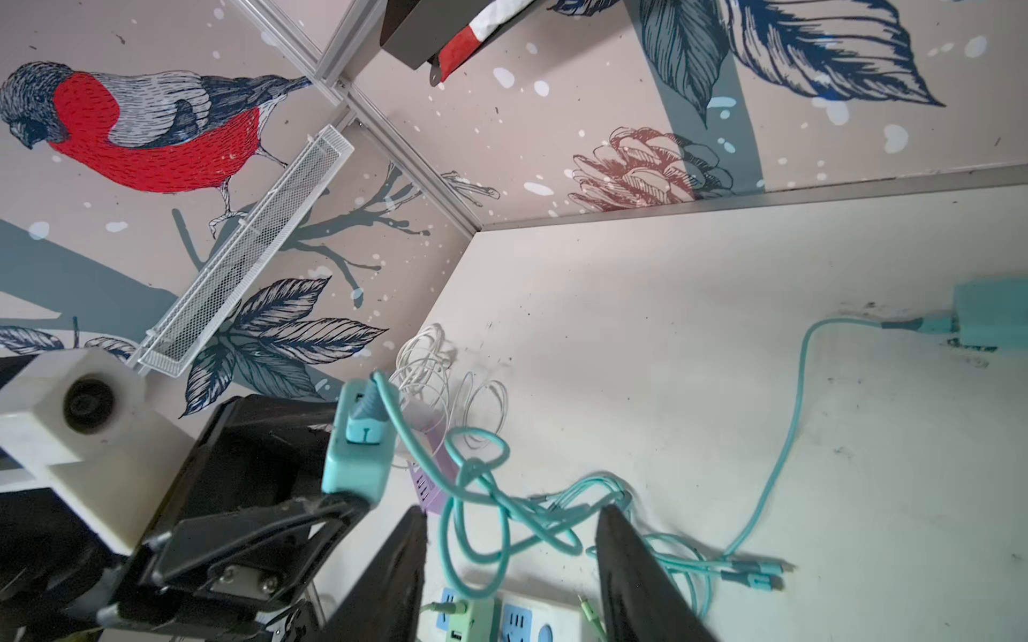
When passing the power strip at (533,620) over to the teal plug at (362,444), does the object travel rightward in the photo? Return JSON.
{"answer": "no"}

If this photo were printed on thin paper and viewed through the back against a light, would the teal plug appear to the right or left of the power strip? Return JSON.
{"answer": "right"}

Suppose both were swapped for identical balls at the same spots. Which ball would appear larger, the teal plug or the power strip? Return JSON.
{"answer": "the teal plug"}

If both were the same real size, which would look smaller in the photo: the teal plug or the power strip? Return JSON.
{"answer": "the power strip"}

A graduated filter darkens the photo progressively toward its top edge. Which of the teal plug or the power strip gets darkened more? Return JSON.
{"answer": "the teal plug"}

